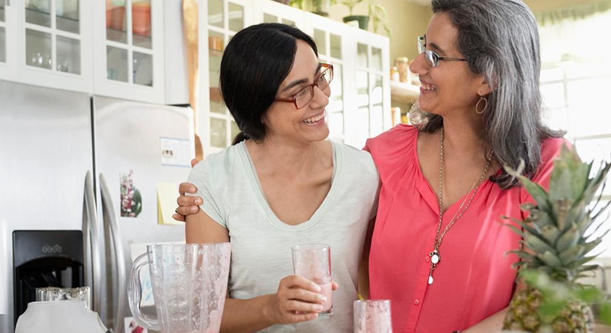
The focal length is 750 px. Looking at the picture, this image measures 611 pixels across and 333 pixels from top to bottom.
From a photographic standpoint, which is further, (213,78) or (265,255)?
(213,78)

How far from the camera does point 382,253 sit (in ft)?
5.85

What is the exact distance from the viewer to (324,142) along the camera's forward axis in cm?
194

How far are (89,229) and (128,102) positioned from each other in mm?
586

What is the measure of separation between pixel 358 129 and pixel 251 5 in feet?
4.25

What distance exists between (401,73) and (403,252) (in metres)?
4.15

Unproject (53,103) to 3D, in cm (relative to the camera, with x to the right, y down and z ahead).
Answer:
(-96, -24, 283)

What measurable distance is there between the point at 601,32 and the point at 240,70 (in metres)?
4.87

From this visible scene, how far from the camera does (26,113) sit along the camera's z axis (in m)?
2.74

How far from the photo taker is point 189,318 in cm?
109

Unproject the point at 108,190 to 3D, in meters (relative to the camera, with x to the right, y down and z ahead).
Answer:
(-0.78, 0.10, 2.93)

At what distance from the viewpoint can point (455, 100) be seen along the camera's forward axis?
5.90 feet

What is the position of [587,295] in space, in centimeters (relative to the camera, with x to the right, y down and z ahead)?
(28, 13, 75)

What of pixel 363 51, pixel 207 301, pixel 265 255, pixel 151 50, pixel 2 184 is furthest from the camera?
pixel 363 51

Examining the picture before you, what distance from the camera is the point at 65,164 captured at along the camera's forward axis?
2.83 metres

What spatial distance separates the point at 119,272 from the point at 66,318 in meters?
1.76

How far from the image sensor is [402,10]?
6398 mm

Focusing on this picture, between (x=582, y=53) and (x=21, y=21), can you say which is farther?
(x=582, y=53)

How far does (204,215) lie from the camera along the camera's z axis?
171cm

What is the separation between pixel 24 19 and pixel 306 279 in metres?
2.10

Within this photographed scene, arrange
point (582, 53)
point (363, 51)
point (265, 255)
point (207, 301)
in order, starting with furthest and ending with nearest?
1. point (582, 53)
2. point (363, 51)
3. point (265, 255)
4. point (207, 301)

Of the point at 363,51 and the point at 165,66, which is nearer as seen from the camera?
the point at 165,66

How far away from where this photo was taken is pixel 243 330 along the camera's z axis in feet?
5.06
